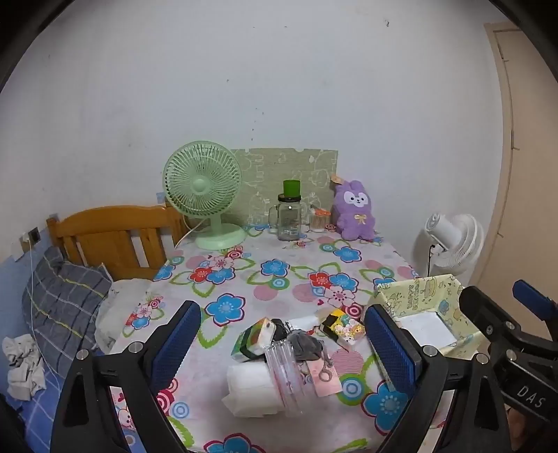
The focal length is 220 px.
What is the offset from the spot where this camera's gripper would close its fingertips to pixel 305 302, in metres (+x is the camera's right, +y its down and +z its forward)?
(0.051, 0.086, 0.299)

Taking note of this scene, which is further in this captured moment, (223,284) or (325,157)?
(325,157)

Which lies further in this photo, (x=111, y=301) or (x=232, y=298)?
(x=111, y=301)

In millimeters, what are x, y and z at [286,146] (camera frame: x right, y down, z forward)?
(18, -332, 682)

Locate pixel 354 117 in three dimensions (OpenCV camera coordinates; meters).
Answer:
(0.262, -0.451, 0.639)

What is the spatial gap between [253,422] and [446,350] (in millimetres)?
266

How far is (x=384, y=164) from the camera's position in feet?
2.37

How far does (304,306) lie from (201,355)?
0.22 metres

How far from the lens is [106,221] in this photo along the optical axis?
696 millimetres

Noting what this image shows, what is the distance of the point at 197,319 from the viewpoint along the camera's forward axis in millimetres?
106

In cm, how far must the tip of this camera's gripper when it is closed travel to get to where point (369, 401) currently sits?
24.8

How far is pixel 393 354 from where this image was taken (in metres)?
0.07

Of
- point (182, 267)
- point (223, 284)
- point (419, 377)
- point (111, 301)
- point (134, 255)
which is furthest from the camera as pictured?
point (134, 255)

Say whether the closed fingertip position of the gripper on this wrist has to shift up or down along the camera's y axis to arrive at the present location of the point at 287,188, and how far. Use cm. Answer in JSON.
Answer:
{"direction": "up", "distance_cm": 19.7}

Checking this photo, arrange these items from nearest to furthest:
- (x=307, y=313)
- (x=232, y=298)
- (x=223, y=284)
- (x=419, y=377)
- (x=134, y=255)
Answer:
(x=419, y=377) < (x=307, y=313) < (x=232, y=298) < (x=223, y=284) < (x=134, y=255)

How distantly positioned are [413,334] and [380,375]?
4.38 inches

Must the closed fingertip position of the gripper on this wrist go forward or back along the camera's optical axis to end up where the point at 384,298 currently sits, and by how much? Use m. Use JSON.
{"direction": "forward", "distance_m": 0.158}

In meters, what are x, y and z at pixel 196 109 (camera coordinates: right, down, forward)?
(-0.293, -0.464, 0.593)

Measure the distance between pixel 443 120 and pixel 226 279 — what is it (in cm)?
105.9

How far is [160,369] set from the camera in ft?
0.21

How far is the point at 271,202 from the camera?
769 millimetres

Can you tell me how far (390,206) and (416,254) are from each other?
12.65 inches

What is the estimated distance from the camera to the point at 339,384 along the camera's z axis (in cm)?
25.4

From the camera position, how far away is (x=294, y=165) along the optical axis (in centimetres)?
71.4

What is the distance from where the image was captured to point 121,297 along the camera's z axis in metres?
0.52

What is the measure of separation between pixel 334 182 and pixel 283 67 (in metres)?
0.46
